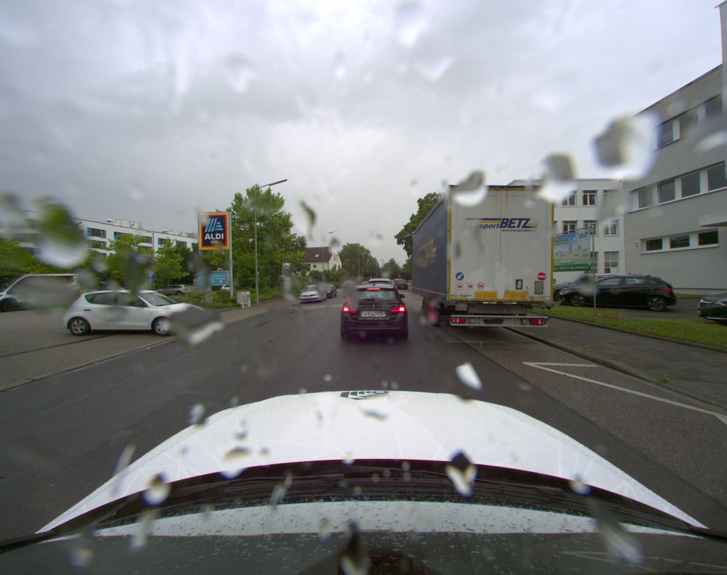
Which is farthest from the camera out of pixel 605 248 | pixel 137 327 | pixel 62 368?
pixel 605 248

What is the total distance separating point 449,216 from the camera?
24.0 ft

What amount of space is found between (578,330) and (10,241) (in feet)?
122

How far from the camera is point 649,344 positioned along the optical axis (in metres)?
6.46

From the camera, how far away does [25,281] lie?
2158 cm

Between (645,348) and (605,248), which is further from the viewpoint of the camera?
(605,248)

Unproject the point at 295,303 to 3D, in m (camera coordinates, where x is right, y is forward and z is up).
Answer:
(-5.32, 23.16, -1.19)

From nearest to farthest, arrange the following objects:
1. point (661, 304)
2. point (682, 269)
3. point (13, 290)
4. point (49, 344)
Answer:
point (49, 344) < point (661, 304) < point (682, 269) < point (13, 290)

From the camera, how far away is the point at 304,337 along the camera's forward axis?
8117 mm

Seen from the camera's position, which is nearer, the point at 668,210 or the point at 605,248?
the point at 668,210

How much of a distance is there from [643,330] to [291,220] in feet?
95.8

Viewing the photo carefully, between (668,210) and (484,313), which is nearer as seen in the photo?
(484,313)

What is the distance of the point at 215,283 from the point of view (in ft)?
64.4

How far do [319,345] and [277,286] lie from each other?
23922 mm

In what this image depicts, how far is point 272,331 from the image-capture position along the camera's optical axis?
928 cm

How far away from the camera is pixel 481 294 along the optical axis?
7283mm

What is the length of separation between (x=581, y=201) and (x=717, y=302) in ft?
109

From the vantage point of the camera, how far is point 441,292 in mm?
7986

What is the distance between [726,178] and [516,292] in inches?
171

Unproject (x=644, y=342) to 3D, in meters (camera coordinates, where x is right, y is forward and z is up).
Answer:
(6.17, 6.66, -1.18)

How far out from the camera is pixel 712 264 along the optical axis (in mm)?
16799

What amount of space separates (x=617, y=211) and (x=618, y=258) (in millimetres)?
5498

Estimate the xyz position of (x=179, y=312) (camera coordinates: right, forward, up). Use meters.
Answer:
(-6.18, 9.94, -0.80)
